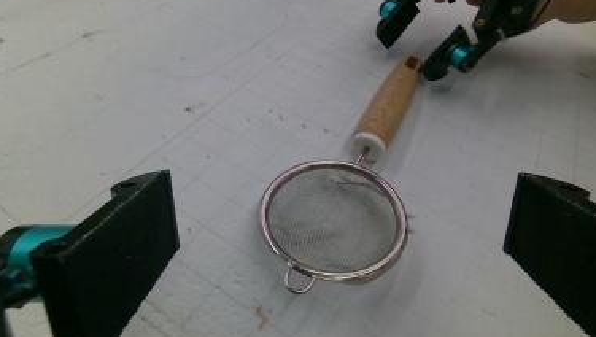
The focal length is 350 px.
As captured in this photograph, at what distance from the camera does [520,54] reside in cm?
32.5

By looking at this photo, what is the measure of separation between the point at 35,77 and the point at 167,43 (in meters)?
0.090

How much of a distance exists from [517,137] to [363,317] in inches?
7.12

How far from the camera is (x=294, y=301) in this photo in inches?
5.87

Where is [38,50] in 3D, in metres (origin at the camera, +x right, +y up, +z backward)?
(-0.184, 0.084, -0.247)

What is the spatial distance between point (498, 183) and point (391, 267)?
9.8 cm

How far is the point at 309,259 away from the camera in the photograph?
0.163 m

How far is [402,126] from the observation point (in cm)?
23.5

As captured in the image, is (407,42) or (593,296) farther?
(407,42)

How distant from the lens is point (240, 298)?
148mm

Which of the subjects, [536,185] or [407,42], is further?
[407,42]

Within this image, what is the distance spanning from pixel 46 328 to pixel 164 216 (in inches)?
3.04

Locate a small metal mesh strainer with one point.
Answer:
(332, 218)

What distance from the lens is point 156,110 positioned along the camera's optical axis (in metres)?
0.220

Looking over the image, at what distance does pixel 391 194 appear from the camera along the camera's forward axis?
177mm

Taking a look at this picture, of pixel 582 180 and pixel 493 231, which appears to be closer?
pixel 493 231

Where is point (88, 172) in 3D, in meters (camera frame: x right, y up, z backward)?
(-0.110, -0.002, -0.182)

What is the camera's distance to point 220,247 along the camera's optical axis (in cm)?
16.2
